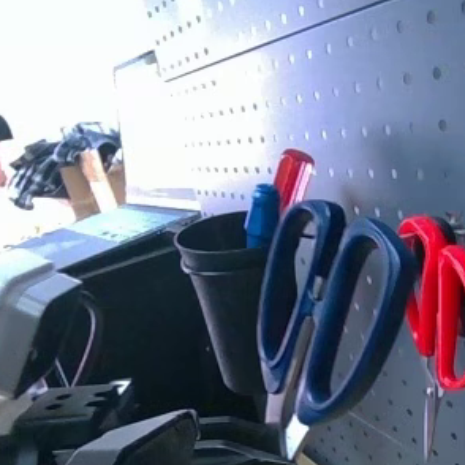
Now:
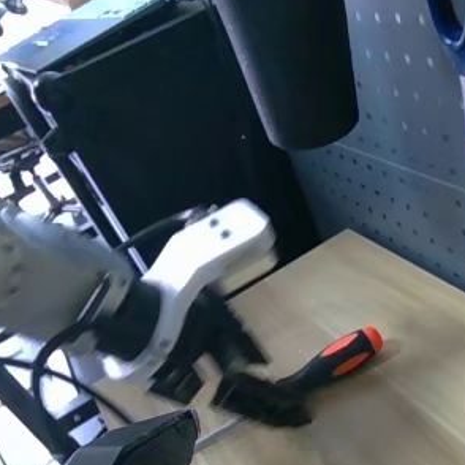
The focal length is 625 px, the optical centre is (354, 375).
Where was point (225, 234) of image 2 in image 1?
out of view
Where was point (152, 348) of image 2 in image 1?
out of view
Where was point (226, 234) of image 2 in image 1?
out of view
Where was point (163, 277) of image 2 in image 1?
out of view
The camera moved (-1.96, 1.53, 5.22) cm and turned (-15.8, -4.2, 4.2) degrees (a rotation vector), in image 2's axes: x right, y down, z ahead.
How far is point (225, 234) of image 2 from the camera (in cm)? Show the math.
Match in image 1: out of view, so can't triangulate
Depth: about 33.9 cm
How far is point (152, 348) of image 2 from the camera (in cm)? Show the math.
Match in image 1: out of view, so can't triangulate
Depth: about 32.9 cm
